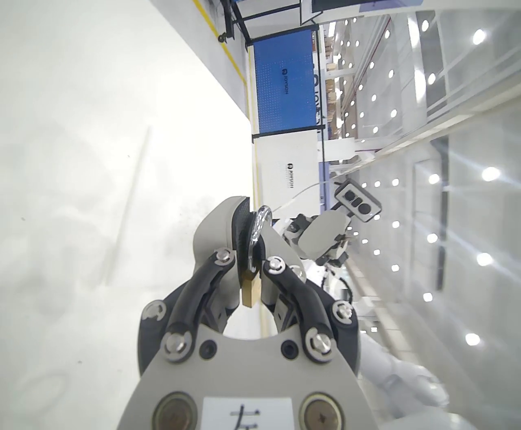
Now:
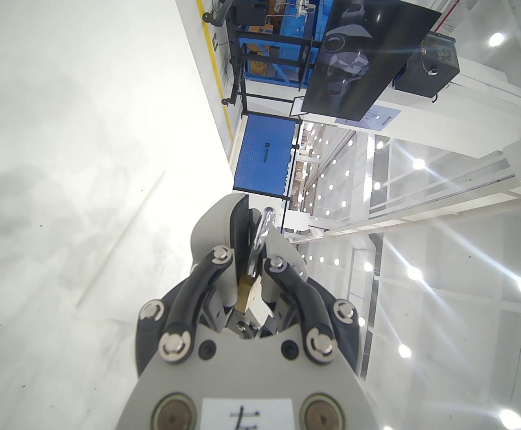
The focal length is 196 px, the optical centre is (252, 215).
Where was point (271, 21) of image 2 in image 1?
out of view
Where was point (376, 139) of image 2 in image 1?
[418, 19]
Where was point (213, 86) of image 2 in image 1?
[203, 26]
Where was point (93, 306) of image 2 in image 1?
[125, 279]
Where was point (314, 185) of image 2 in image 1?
[353, 102]
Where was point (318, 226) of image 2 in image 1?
[367, 148]
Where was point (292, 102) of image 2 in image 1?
[299, 5]
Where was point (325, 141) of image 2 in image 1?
[354, 42]
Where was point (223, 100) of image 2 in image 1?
[219, 37]
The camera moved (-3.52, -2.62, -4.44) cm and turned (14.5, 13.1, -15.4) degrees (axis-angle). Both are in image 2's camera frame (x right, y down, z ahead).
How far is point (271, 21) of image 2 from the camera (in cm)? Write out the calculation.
Match in image 1: out of view, so can't triangulate
Depth ≈ 229.1 cm
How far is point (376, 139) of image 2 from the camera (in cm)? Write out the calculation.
Match in image 1: (418, 19)
Lens distortion: too large to triangulate
Depth ≈ 548.3 cm
